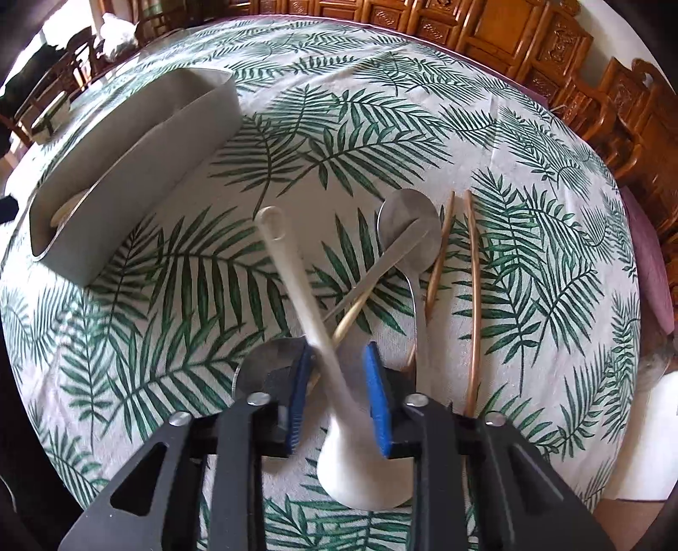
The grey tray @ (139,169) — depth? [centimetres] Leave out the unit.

12.4

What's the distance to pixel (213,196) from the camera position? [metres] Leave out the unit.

0.162

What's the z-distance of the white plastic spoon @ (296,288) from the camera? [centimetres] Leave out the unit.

13.3

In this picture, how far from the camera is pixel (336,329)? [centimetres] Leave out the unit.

13.4

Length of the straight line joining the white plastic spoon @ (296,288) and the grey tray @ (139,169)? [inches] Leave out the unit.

5.4

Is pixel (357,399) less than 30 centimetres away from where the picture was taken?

Yes

